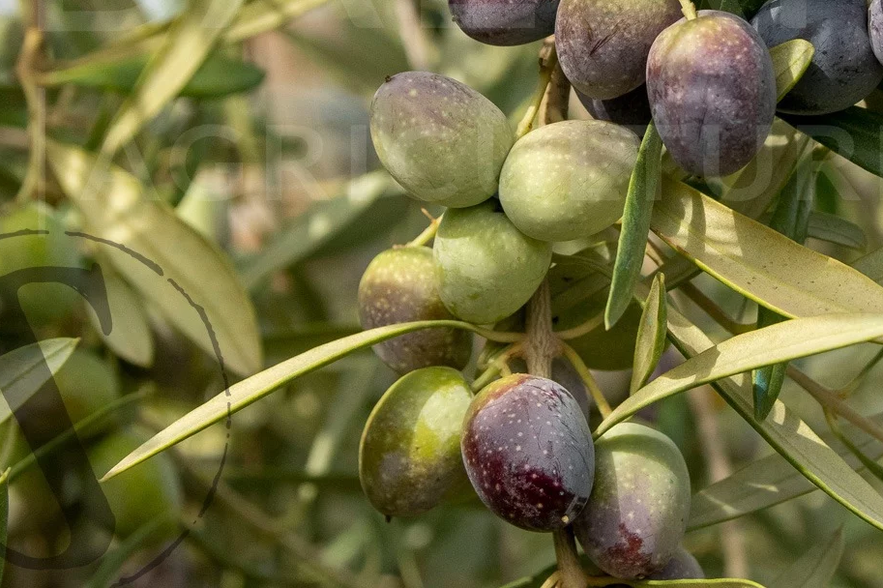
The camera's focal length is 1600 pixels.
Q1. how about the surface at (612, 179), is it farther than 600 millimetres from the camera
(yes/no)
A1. No

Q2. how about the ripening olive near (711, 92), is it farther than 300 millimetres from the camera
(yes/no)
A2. No

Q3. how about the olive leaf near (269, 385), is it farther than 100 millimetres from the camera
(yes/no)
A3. Yes

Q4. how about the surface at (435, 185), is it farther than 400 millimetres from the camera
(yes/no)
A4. No

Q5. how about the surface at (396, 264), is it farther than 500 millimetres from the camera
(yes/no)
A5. No

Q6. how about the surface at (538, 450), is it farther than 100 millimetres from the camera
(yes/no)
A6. Yes

